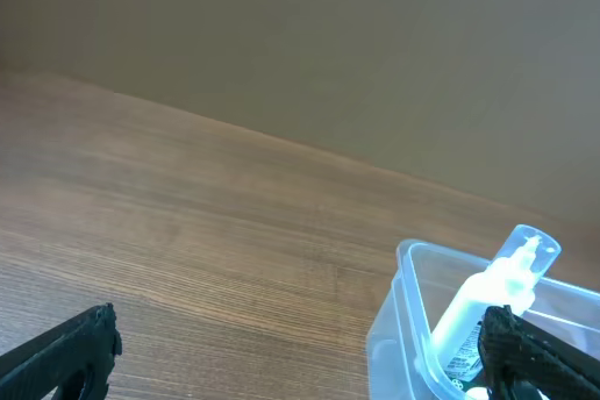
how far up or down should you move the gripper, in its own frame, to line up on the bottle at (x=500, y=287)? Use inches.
The up/down offset of the bottle at (x=500, y=287) from the tool axis, in the gripper's frame, is 2.5 in down.

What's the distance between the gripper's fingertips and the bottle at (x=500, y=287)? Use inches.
The separation between the fingertips and the bottle at (x=500, y=287) measures 6.1 in.

